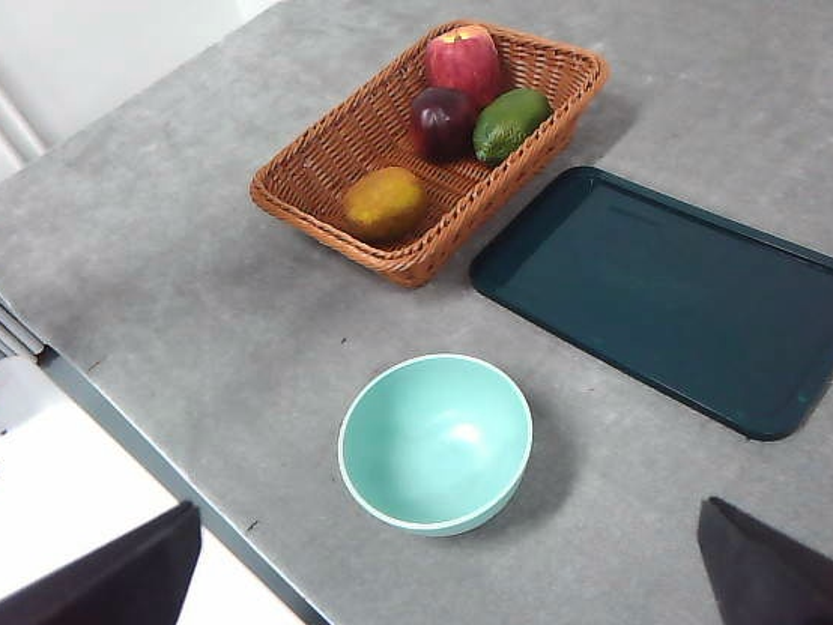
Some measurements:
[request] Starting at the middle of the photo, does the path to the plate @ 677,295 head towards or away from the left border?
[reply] away from
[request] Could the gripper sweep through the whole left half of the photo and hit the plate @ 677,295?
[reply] no
